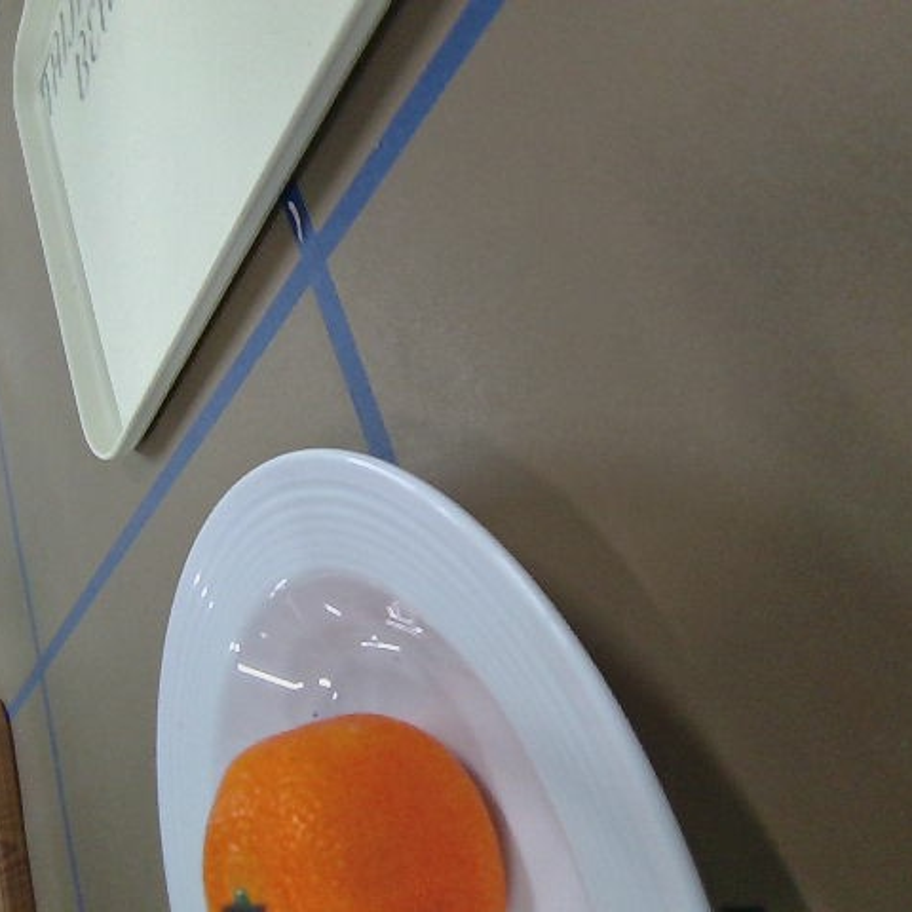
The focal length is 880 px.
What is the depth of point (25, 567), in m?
0.57
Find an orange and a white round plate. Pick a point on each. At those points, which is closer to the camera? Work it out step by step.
Orange: at (348, 812), depth ≈ 17.4 cm
White round plate: at (341, 589), depth ≈ 21.5 cm
Compare the depths: 17.4 < 21.5
Closer: orange
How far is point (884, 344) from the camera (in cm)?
13.6
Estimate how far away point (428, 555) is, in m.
0.17
